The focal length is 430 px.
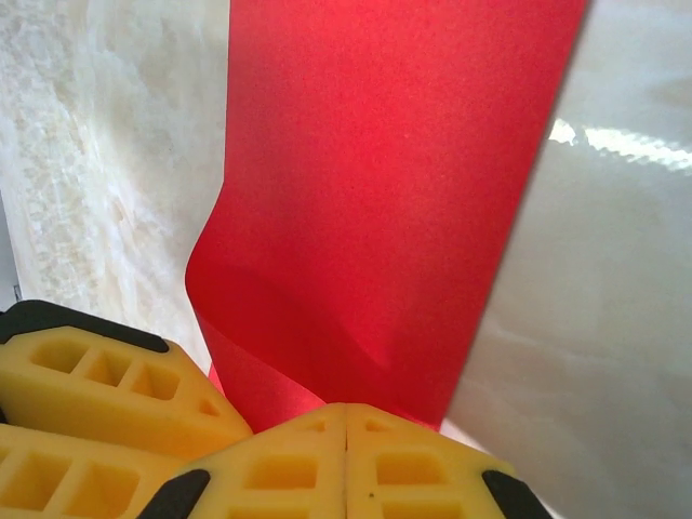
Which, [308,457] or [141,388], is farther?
[141,388]

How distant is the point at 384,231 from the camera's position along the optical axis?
0.315 feet

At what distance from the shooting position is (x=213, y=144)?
0.452 ft

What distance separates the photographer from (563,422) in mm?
76

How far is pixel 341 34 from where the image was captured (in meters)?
0.092

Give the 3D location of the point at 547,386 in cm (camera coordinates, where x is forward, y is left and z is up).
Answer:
(7.7, -3.7, -2.2)

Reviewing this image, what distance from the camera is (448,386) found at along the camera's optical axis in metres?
0.093

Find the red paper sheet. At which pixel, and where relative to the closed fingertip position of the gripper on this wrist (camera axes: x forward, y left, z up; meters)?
(378,195), offset (0.002, -0.007, 0.051)

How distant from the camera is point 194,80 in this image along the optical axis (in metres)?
0.138

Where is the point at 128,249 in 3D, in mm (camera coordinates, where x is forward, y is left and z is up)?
(217, 112, 8)

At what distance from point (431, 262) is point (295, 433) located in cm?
4.3

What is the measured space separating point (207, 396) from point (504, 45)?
3.98 inches

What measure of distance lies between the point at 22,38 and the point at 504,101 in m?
0.330

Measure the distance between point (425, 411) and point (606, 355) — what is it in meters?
0.043

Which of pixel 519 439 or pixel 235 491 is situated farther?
pixel 519 439

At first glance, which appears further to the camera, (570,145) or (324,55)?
(324,55)

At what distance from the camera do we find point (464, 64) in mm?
75

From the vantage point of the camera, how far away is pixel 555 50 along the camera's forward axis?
0.064 m
